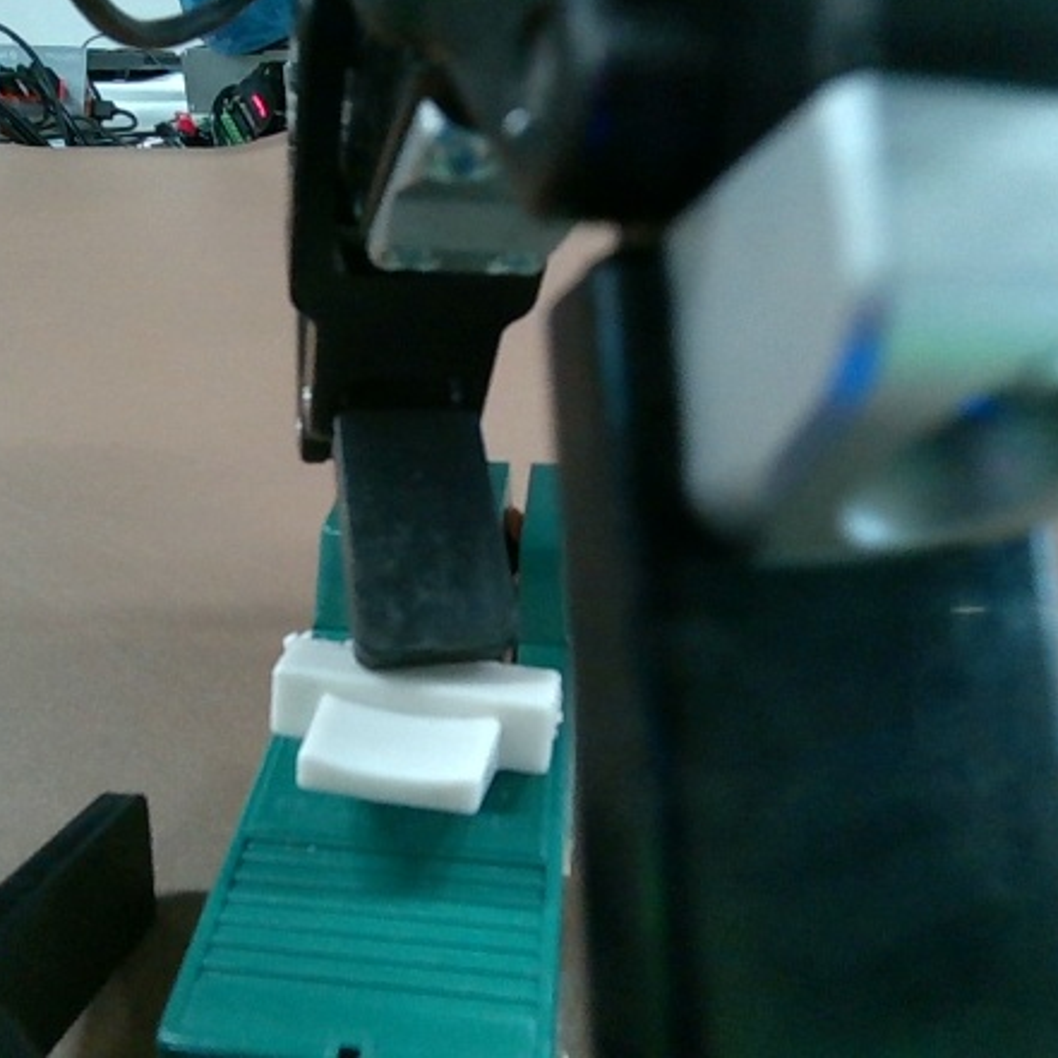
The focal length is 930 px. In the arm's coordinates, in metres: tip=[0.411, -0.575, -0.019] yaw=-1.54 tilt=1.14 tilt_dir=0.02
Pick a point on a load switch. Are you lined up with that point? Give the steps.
Load switch: pixel (387, 927)
Going straight down, the gripper lands at: (419, 844)
Gap right in the picture ≈ 0.000 m
Gap up in the picture ≈ -0.041 m
Picture right, in the arm's axes = (cos(yaw), sin(yaw)) = (cos(-1.54), sin(-1.54)) = (0.031, -1.000)
Picture up, in the arm's axes = (-sin(yaw), cos(yaw)) = (1.000, 0.031)
Move = gap right × picture right + gap up × picture up = 0.000 × (0.031, -1.000) + (-0.041) × (1.000, 0.031) = (-0.041, -0.001) m
Target = tip + move = (0.411, -0.575) + (-0.041, -0.001) = (0.370, -0.576) m
Distance to move = √((-0.041)² + (-0.001)²) = 0.041 m
Lined up (within 0.02 m)? 0.041 ≥ 0.02, so no
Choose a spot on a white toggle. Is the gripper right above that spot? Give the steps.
White toggle: pixel (413, 735)
Going straight down, the gripper lands at: (419, 844)
Gap right in the picture ≈ 0.002 m
Gap up in the picture ≈ -0.025 m (measured in the arm's xy plane; from this camera angle, the point appears above the landing spot)
Picture right, in the arm's axes = (cos(yaw), sin(yaw)) = (cos(-1.54), sin(-1.54)) = (0.031, -1.000)
Picture up, in the arm's axes = (-sin(yaw), cos(yaw)) = (1.000, 0.031)
Move = gap right × picture right + gap up × picture up = 0.002 × (0.031, -1.000) + (-0.025) × (1.000, 0.031) = (-0.025, -0.003) m
Target = tip + move = (0.411, -0.575) + (-0.025, -0.003) = (0.386, -0.578) m
Distance to move = √((-0.025)² + (-0.003)²) = 0.025 m
Lined up (within 0.02 m)? 0.025 ≥ 0.02, so no
